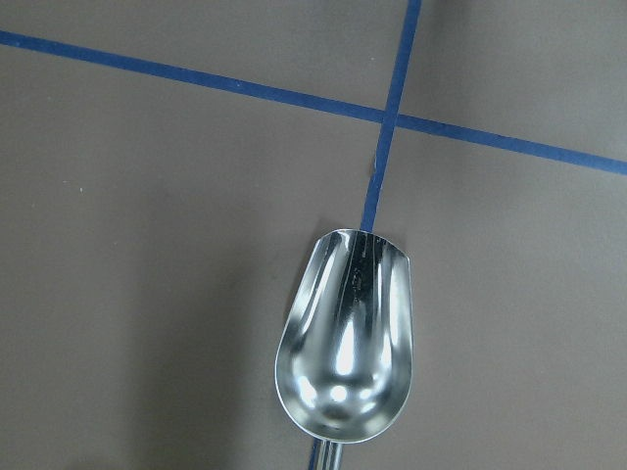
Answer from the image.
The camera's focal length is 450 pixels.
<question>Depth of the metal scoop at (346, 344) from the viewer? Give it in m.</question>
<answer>Roughly 0.330 m.</answer>
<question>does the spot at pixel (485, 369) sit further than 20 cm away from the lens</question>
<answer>Yep</answer>
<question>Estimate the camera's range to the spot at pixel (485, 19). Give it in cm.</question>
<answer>It's roughly 34.8 cm from the lens.</answer>
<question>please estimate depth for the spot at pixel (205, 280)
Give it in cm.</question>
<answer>The depth is 35.1 cm.</answer>
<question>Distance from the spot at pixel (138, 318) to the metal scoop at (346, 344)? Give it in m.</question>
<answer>approx 0.161 m</answer>
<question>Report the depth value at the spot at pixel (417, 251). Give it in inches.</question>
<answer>The camera is 14.0 in from the spot at pixel (417, 251).</answer>
